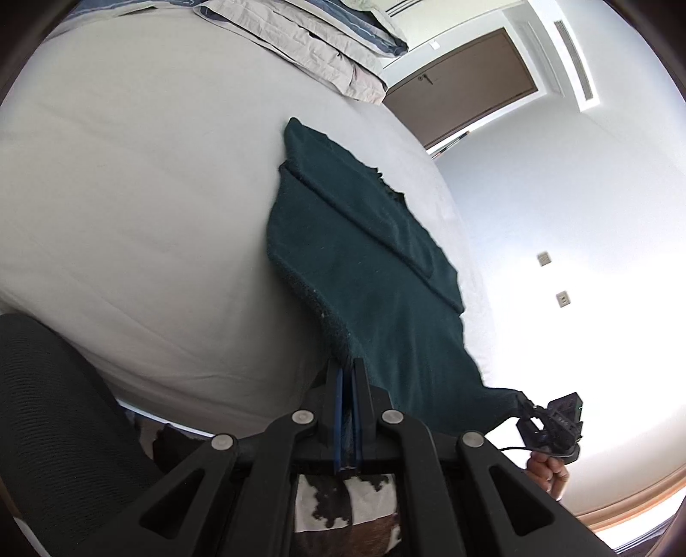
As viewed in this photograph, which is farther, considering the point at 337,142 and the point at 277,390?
the point at 337,142

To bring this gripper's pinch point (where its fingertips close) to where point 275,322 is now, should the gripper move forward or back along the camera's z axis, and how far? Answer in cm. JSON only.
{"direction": "forward", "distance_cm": 7.9}

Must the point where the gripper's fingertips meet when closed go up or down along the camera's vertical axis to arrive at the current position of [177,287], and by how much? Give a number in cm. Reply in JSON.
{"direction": "up", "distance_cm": 3.9}

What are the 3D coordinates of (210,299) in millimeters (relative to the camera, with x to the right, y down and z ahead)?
(-98, 4, 172)

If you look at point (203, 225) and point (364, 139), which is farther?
point (364, 139)

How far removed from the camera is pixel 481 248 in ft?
5.726

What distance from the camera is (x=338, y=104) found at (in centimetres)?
60.0

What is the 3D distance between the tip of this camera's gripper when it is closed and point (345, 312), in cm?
14.1

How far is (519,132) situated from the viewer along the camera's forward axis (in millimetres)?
1709

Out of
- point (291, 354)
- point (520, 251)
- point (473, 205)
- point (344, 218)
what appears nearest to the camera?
point (291, 354)

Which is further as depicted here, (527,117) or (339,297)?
(527,117)

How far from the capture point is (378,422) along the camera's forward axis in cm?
7.5

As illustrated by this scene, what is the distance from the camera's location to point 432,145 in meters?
2.452

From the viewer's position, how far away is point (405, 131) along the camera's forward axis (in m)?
1.247

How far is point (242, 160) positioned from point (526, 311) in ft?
5.537

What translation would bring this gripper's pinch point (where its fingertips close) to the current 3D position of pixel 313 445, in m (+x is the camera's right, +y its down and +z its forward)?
(-0.009, 0.011, -0.063)

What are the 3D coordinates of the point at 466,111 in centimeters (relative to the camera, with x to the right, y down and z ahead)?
(129.8, -195.2, 205.2)

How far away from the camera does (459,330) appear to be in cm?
49.2

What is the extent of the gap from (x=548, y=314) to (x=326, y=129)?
1.554 meters

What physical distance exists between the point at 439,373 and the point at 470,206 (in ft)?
6.603

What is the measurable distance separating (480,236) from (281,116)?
184.0cm

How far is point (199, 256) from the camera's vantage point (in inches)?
6.91

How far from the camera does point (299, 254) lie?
0.835ft

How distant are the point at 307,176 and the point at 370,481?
0.392 metres

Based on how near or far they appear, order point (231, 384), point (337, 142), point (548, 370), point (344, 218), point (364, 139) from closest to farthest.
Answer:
1. point (231, 384)
2. point (344, 218)
3. point (337, 142)
4. point (364, 139)
5. point (548, 370)

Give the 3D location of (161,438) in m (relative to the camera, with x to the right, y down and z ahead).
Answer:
(-0.175, 0.140, 0.174)

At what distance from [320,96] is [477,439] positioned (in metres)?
0.745
